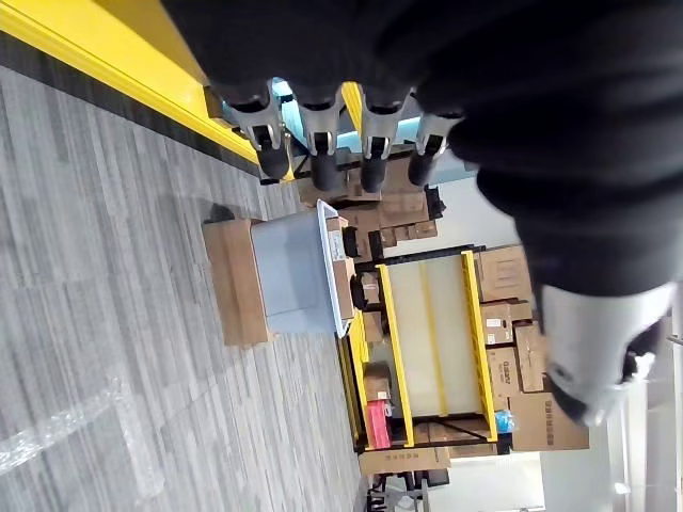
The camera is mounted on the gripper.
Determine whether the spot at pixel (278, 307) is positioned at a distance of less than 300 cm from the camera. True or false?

true

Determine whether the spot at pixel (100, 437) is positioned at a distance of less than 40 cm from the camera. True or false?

false

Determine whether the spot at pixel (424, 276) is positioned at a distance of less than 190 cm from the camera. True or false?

false

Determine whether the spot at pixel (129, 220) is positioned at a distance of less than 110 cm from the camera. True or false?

true

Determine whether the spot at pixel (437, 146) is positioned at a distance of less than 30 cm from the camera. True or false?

true

